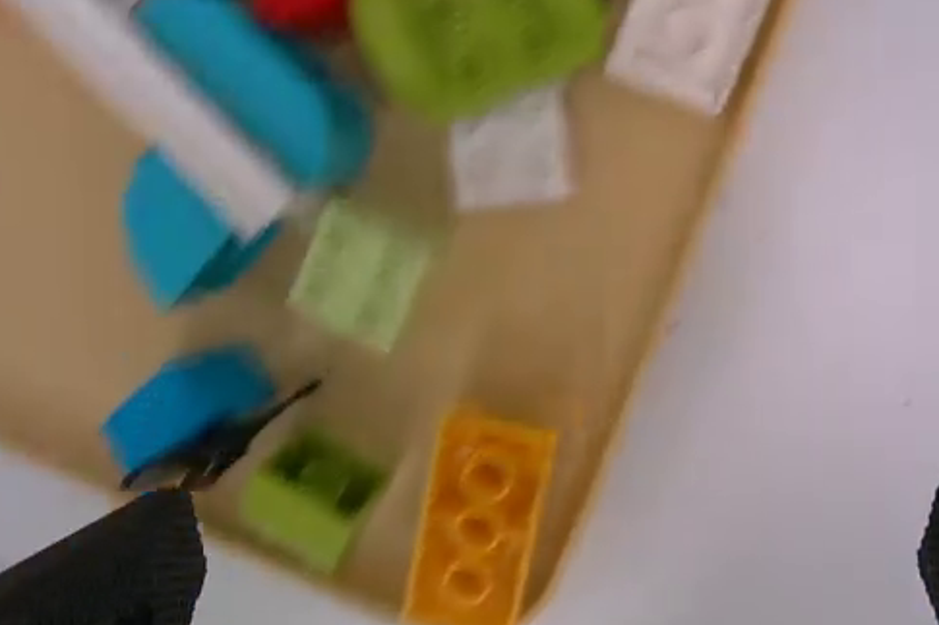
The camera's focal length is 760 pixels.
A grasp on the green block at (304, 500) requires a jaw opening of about 32 mm.
